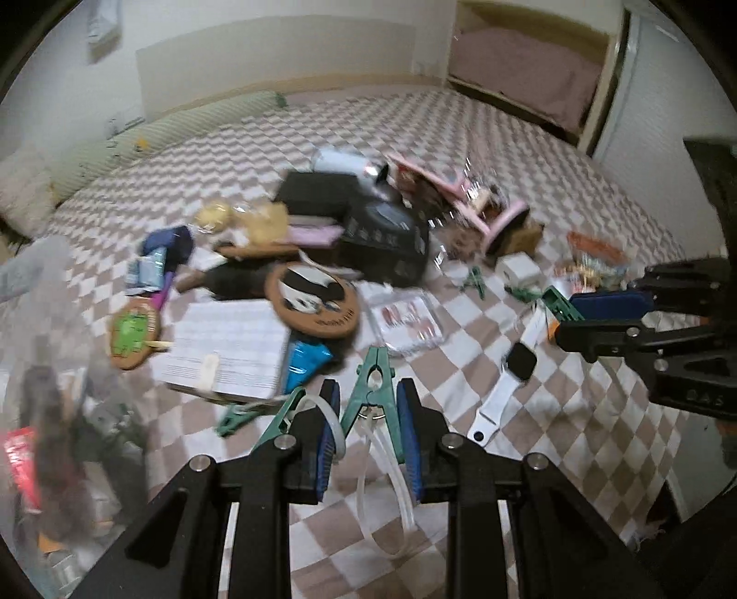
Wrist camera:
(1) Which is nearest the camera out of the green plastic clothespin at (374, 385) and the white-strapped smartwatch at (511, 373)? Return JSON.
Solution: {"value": "green plastic clothespin"}
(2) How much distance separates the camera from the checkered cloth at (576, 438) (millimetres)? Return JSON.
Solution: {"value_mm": 219}
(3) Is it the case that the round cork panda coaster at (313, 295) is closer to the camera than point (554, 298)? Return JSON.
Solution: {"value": false}
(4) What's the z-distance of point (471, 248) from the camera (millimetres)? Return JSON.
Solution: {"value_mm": 375}
